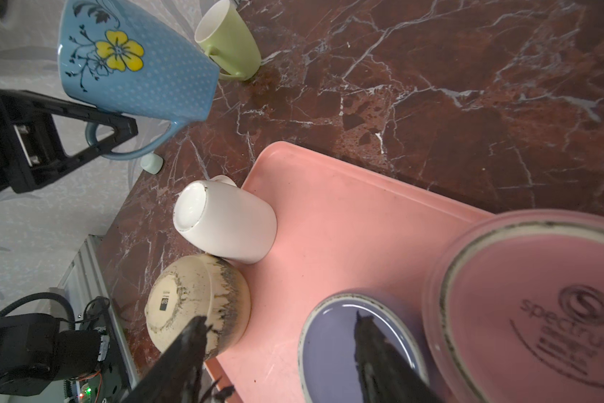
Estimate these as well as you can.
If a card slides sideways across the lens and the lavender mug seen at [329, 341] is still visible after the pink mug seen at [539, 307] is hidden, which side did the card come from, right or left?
Right.
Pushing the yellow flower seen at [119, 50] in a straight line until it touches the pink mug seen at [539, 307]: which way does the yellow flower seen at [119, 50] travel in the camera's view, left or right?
Right.
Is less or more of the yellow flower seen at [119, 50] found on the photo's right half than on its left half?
Less.
